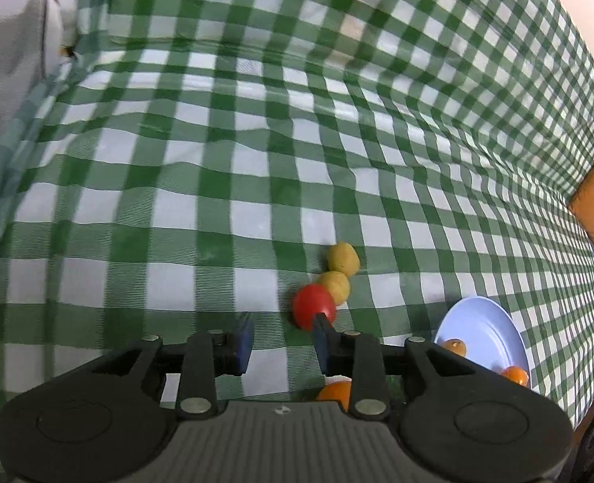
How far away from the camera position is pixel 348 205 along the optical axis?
0.918ft

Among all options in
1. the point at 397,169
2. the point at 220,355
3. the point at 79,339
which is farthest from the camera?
the point at 397,169

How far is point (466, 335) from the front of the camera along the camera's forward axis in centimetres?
26.0

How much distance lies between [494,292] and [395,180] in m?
0.199

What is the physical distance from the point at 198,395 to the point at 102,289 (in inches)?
5.48

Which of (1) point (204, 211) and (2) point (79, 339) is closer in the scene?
(2) point (79, 339)

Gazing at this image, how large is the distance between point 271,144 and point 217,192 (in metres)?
0.082

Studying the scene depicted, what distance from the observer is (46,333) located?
0.126 m

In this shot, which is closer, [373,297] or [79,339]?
[79,339]

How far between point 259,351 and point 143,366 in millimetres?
126

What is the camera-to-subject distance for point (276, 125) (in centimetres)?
29.2

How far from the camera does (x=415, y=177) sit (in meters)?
0.347

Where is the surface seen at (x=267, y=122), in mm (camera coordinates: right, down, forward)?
(-29, -123, 290)

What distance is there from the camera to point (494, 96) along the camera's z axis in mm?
434

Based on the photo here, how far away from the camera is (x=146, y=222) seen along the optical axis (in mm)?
191

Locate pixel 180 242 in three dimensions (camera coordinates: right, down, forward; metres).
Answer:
(-0.081, 0.001, 0.196)

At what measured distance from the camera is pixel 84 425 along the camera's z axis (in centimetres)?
4.2

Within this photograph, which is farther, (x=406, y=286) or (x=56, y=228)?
(x=406, y=286)

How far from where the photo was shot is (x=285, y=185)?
0.259 m

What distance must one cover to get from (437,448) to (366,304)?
203 mm

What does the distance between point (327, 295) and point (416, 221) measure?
0.163 m

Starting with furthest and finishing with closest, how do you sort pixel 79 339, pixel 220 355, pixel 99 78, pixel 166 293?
pixel 99 78
pixel 166 293
pixel 79 339
pixel 220 355

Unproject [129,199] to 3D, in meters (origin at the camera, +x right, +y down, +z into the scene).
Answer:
(-0.123, -0.032, 0.191)
